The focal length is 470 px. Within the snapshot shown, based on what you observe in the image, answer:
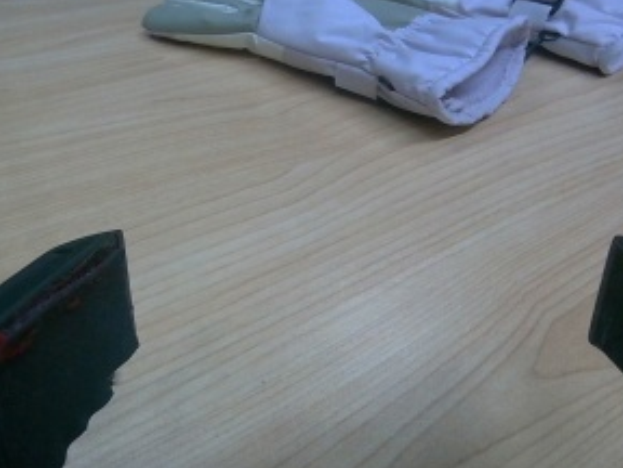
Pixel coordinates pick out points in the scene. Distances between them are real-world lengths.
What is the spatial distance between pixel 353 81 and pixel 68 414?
22.4 centimetres

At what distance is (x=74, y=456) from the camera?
0.120 meters

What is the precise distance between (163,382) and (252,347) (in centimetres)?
2.7

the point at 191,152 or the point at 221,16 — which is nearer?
the point at 191,152

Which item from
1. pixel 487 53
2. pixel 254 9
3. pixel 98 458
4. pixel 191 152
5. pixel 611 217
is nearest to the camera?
pixel 98 458

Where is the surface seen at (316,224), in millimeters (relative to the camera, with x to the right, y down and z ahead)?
(2, -4, 190)

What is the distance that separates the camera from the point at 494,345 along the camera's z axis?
0.149 metres

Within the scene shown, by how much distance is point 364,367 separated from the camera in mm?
142

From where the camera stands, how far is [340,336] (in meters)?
0.150

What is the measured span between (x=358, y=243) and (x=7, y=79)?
243mm

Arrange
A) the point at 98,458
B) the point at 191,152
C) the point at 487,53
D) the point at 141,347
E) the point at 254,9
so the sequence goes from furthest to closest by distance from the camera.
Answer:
the point at 254,9
the point at 487,53
the point at 191,152
the point at 141,347
the point at 98,458

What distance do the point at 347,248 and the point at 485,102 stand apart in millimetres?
133

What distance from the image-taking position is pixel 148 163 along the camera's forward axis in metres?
0.219

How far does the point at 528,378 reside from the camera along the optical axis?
0.460 feet

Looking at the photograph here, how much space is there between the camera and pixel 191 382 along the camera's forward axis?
137 mm

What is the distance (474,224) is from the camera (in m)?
0.192

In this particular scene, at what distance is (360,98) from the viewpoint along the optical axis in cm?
27.2

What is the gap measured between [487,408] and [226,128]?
0.587 feet

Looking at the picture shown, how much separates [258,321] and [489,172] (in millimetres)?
134

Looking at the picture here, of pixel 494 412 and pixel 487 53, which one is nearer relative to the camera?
pixel 494 412

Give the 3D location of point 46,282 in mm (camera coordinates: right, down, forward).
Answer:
(-39, 7, 70)

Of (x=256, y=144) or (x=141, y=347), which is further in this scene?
(x=256, y=144)

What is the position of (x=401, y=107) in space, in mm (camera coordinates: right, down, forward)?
(47, -66, 245)
